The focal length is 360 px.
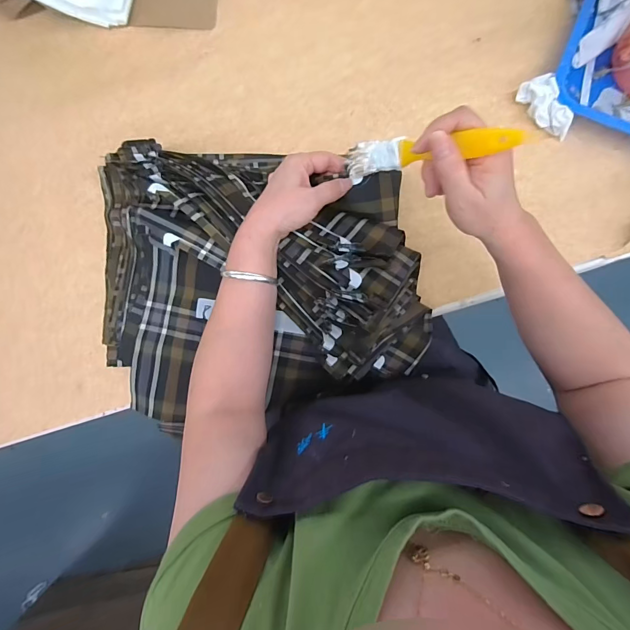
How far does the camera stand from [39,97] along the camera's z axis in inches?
18.46

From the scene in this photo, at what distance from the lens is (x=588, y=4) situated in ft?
1.426

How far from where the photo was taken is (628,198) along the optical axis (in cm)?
45.2

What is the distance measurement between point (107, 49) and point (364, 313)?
0.477 metres

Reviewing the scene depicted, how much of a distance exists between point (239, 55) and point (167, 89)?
0.103 m

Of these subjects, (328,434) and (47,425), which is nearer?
(328,434)

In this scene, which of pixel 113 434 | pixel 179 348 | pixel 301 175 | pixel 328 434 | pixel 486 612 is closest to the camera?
pixel 486 612

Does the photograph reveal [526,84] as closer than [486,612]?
No

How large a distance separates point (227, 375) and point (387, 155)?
0.253 m

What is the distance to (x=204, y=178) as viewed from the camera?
0.408m

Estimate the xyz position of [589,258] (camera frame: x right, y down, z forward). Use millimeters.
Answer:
(345, -71, 452)

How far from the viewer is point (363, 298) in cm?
37.5

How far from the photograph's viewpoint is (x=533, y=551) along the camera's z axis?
0.631 feet

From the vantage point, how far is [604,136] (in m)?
0.463

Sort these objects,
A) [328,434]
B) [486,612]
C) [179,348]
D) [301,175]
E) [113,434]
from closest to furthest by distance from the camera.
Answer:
[486,612] → [328,434] → [301,175] → [179,348] → [113,434]

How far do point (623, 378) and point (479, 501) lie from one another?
0.191 metres

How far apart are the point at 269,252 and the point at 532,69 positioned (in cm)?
41.5

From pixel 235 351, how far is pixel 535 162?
1.438 feet

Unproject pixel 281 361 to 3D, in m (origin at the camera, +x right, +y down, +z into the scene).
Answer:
(-0.040, 0.057, 0.434)

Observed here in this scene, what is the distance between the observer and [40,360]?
45.3cm

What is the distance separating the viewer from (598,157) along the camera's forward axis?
18.15 inches

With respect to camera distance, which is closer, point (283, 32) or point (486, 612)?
point (486, 612)

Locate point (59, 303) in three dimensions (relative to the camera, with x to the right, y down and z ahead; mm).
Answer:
(-329, -14, 460)
